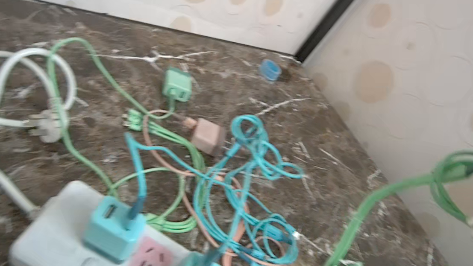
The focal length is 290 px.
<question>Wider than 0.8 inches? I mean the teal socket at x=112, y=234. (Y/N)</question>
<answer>Y</answer>
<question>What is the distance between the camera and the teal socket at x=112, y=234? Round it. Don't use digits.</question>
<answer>Nine inches</answer>
